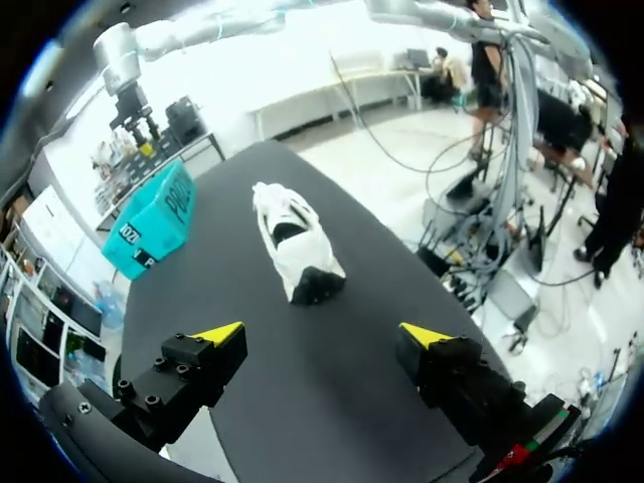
From the camera, how far is the shoebox near x=152, y=226? Don't use digits. Answer: forty-three centimetres
Between the table near x=303, y=404 and the spot at x=483, y=143, how far is it? Don't use digits. Answer: one hundred forty-two centimetres
Could you estimate how far the table near x=303, y=404 is from the camera? Don't use digits. Answer: twenty-one centimetres
How far from the camera would you say the white shoe near x=297, y=243 is? Don't use digits. Answer: twenty-four centimetres
Say the depth of the spot at x=346, y=248. Don't use digits. Answer: thirty-seven centimetres
Is the spot at x=273, y=216 less than 76 centimetres from the camera? Answer: yep
what is distance between the white shoe near x=297, y=243 and the spot at x=273, y=216
Don't use digits. Answer: eleven centimetres
